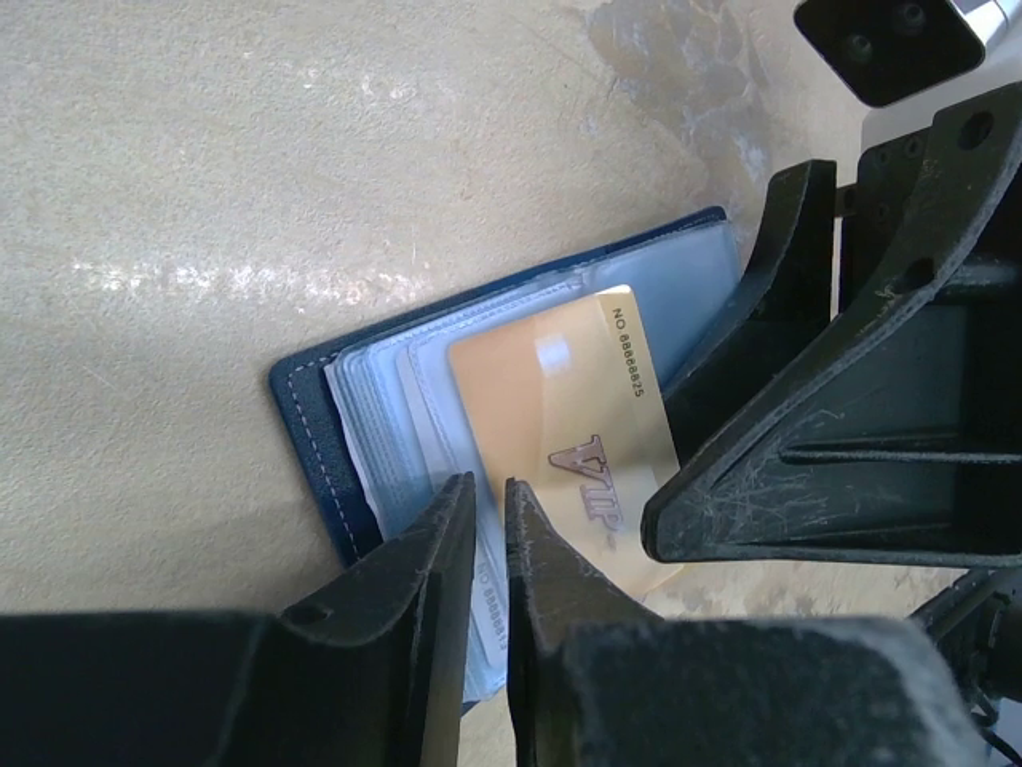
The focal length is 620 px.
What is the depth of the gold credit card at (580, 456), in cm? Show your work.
Actual size ≈ 5.1 cm
Edges: (492, 486), (668, 428)
Size in pixels = √((668 - 492)² + (486 - 428)²) = 185 px
Distance from the camera = focal length · actual size / size in pixels = 620 · 5.1 / 185 = 17.1 cm
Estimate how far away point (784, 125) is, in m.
0.252
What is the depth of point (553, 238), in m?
0.180
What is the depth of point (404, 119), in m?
0.150
